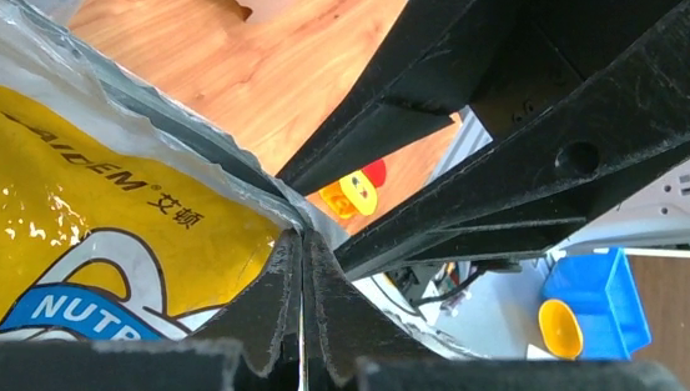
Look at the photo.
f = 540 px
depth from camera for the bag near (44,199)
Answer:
14.4 cm, roughly.
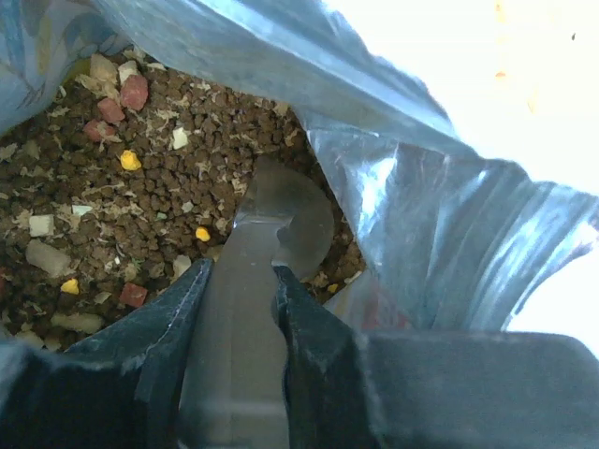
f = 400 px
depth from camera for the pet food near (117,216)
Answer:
21.2 cm, roughly.
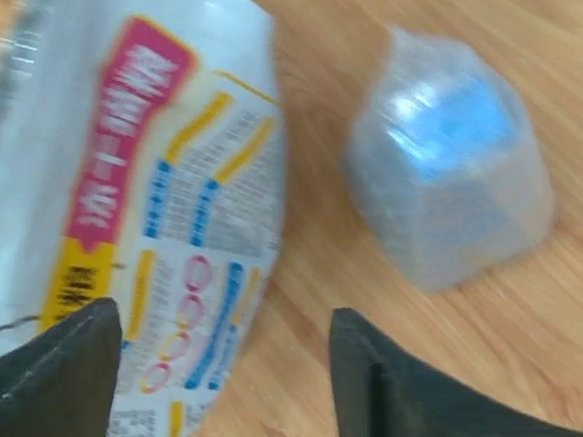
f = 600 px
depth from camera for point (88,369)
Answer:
11.8 cm, roughly.
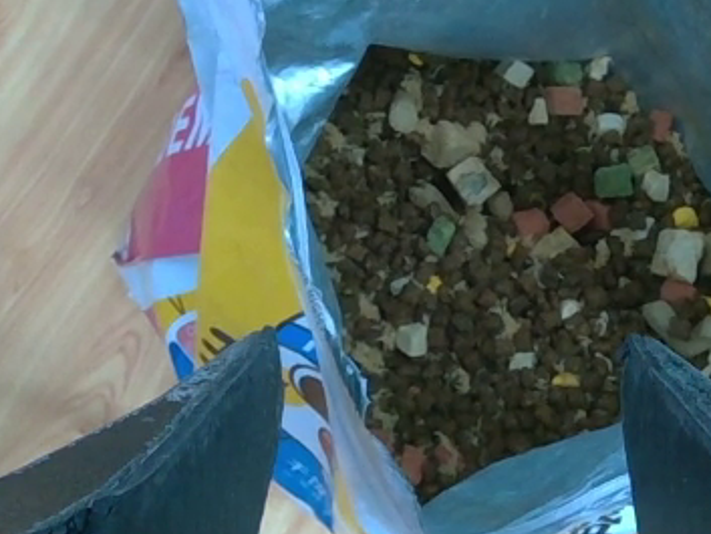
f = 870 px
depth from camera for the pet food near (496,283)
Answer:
34.5 cm, roughly.
